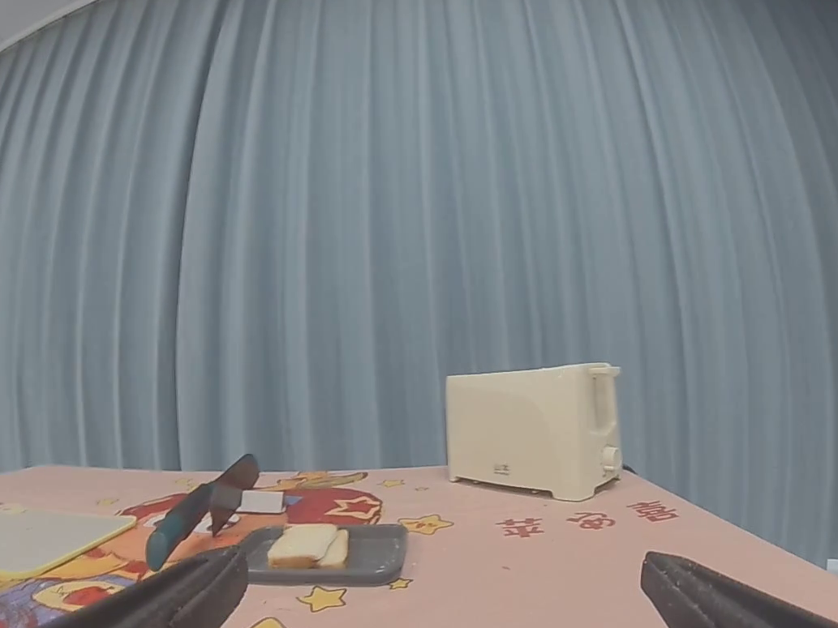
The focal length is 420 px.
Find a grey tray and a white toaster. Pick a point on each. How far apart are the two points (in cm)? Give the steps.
Grey tray: at (375, 559), depth ≈ 33.0 cm
White toaster: at (542, 429), depth ≈ 48.9 cm
Offset across the image ≈ 19.1 cm
Depth offset = 48.9 - 33.0 = 15.9 cm
Total distance = √(offset across the image² + depth offset²) = √(19.1² + 15.9²) = 24.9 cm
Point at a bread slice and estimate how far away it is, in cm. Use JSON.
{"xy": [304, 542], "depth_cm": 32.9}
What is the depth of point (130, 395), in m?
1.197
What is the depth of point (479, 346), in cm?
122.3
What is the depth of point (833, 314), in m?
1.185
